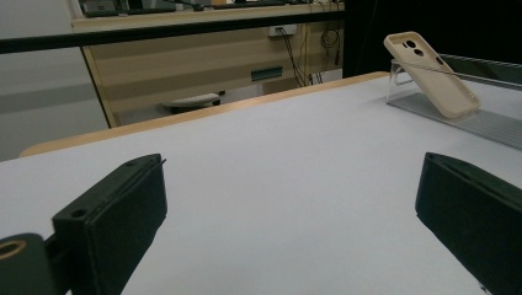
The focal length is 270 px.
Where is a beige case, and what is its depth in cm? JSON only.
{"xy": [456, 101], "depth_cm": 37.5}
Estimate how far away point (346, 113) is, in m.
0.431
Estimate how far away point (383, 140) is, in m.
0.346
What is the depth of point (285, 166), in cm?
30.5
